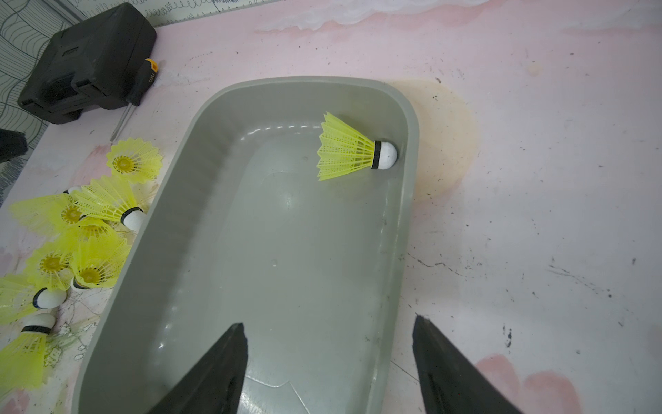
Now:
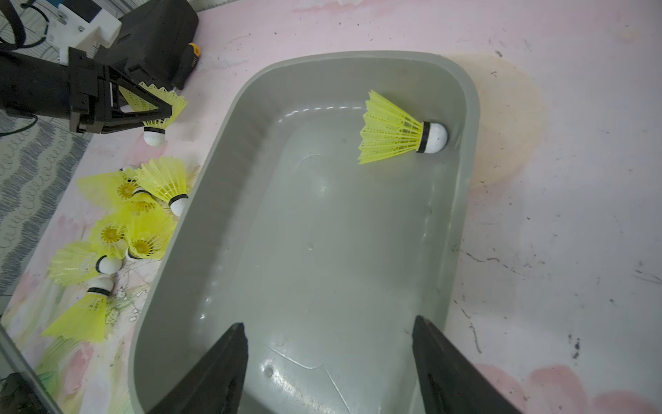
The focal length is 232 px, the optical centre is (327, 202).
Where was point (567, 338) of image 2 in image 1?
[501, 330]
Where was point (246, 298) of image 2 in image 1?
[209, 321]
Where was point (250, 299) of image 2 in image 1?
[213, 322]
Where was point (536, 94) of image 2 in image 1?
[469, 116]
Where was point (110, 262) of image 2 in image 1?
[52, 295]
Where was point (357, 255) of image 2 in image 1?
[320, 268]
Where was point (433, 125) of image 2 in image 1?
[384, 144]
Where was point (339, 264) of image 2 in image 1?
[303, 279]
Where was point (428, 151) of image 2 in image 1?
[381, 167]
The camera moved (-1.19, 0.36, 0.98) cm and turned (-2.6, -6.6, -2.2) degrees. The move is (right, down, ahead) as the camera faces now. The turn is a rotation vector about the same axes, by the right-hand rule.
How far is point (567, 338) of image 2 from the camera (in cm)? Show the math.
Match in image 1: (501, 330)
Lens distortion: small, but non-square pixels can throw off triangulation
Depth by eye: about 15.9 cm
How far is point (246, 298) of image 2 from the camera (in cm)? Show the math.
Match in image 1: (209, 321)
Lens distortion: small, but non-square pixels can throw off triangulation
Depth by eye: about 26.0 cm
